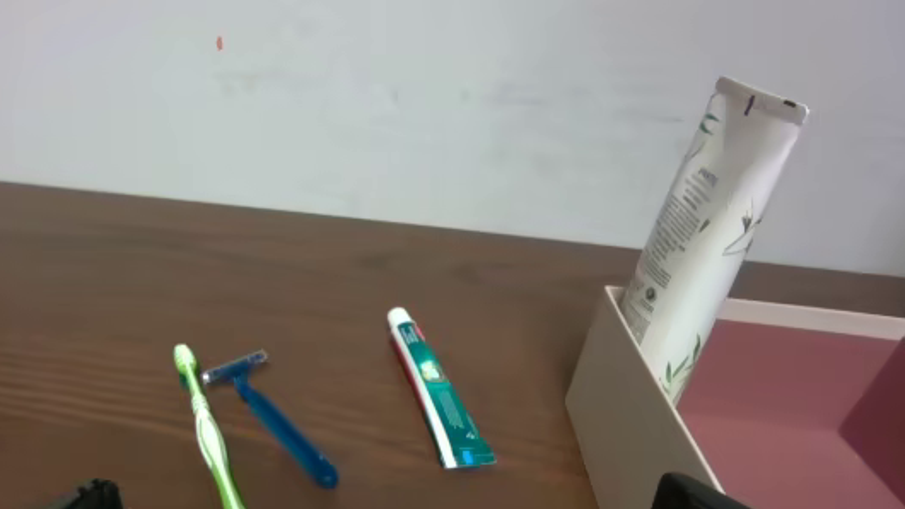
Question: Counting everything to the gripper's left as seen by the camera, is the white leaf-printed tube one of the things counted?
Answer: no

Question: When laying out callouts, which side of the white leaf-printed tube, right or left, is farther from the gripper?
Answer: right

